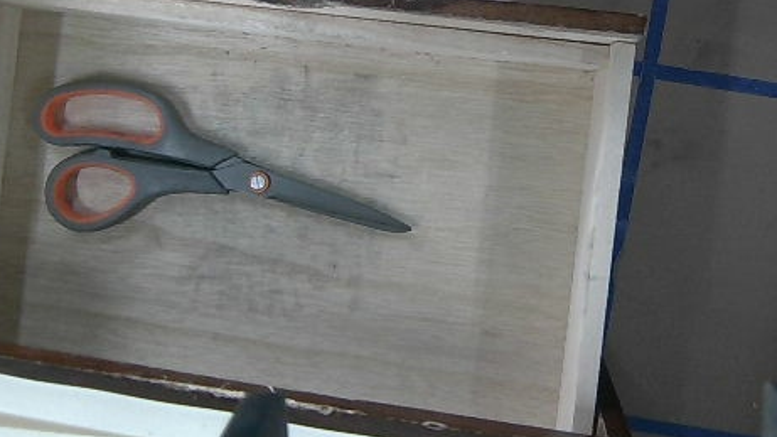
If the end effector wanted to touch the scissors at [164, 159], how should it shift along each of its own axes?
left by 16.6 cm / up by 1.2 cm / forward by 23.9 cm

